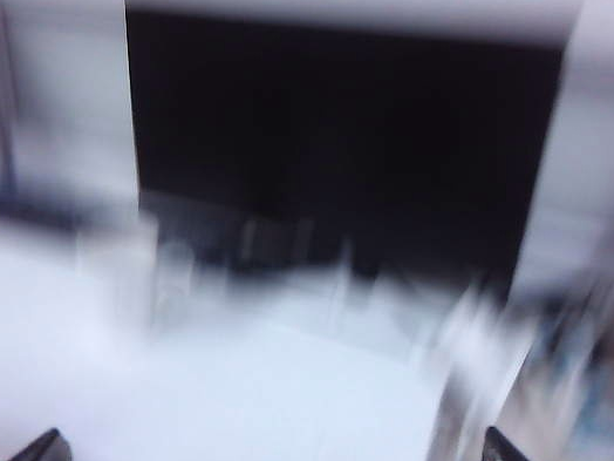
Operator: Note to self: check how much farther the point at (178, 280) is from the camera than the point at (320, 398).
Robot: 19 cm more distance.
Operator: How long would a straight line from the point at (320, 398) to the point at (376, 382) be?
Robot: It comes to 7 cm.
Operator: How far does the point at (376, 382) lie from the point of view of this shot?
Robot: I'd say 62 cm.
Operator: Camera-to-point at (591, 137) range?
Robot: Estimated at 71 cm.
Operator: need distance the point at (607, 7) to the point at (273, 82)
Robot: Roughly 40 cm.
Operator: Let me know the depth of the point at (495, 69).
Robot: About 54 cm from the camera.
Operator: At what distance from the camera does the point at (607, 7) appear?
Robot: 61 cm or so.
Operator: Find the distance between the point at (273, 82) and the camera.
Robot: Around 65 cm.
